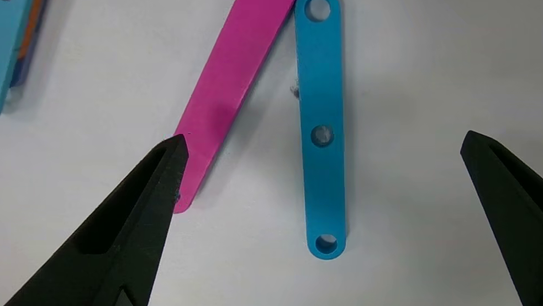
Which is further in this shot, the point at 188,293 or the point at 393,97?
the point at 188,293

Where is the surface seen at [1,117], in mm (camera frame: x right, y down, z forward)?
(-126, -17, 177)

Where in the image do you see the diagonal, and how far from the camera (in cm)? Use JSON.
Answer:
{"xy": [322, 123], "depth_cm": 14.9}

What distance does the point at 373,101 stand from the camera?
0.495 ft

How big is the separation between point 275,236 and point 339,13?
10.4cm

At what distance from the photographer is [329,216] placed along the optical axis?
0.159 metres

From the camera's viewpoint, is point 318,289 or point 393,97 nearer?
point 393,97

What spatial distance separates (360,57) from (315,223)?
0.075m

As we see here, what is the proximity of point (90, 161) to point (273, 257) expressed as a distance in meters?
0.099

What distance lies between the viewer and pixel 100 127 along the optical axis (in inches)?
6.76

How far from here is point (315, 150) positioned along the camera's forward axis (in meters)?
0.152

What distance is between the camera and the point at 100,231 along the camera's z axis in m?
0.089

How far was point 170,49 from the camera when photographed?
0.157 meters

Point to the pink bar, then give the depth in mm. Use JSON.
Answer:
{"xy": [239, 67], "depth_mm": 144}

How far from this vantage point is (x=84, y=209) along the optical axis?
18.6 cm

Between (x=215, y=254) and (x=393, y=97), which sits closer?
(x=393, y=97)

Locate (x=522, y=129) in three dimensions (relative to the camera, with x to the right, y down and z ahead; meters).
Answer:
(0.107, -0.010, 0.145)

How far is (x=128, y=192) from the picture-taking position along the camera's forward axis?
3.95 inches

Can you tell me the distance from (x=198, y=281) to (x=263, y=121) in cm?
9.2
